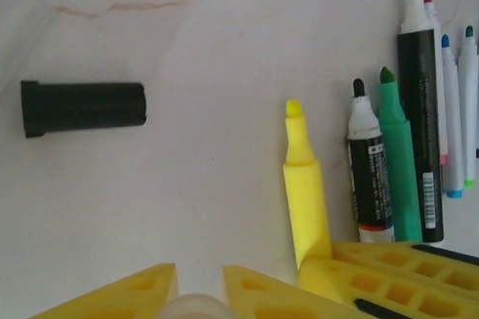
Input: Reading this photo right to left, which comes first, the white marker at 468,59 or the green marker at 394,125?
Output: the white marker
Input: If x runs from the photo's left edge rightward, is the black cap at 54,107's x minus the green marker at 394,125's x negative?
Output: yes
Input: In which direction, leftward or rightward from the camera, would a sideways sweep of the white marker at 468,59 bring it into contact with the black cap at 54,107?
Output: leftward
